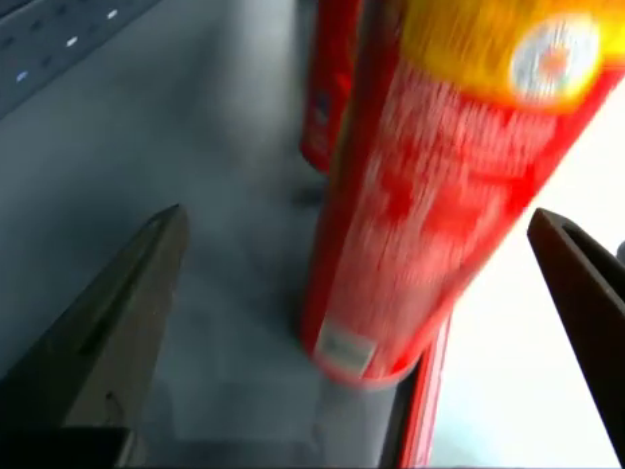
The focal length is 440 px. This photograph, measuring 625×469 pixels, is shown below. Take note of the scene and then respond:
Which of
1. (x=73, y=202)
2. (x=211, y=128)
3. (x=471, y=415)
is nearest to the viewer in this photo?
(x=471, y=415)

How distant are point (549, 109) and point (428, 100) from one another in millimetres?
26

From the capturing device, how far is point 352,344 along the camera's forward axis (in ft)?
0.608

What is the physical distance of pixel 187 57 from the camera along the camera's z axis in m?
0.386

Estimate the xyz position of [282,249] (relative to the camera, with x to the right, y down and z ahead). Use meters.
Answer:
(-0.016, 0.009, 0.256)

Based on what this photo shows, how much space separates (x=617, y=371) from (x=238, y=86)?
1.094ft

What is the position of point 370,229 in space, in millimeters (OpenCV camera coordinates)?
(18, -1, 137)

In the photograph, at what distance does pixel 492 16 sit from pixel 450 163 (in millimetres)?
35

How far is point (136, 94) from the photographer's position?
342mm

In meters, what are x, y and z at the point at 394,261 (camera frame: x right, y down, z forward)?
(0.027, 0.009, 0.141)

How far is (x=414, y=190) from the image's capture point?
119 millimetres

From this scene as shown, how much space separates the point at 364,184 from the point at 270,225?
0.145m

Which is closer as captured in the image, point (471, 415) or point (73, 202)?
point (471, 415)

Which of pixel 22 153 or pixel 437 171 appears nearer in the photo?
pixel 437 171

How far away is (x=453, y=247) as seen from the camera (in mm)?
133

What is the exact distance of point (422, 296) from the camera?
153mm

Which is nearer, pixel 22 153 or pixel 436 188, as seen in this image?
pixel 436 188

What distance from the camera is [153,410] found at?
0.642 feet

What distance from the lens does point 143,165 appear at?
290 mm

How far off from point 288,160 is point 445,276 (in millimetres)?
182

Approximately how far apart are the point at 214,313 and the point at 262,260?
4.2cm

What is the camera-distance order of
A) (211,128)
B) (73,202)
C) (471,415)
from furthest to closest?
(211,128)
(73,202)
(471,415)

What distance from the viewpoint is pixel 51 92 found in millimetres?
333
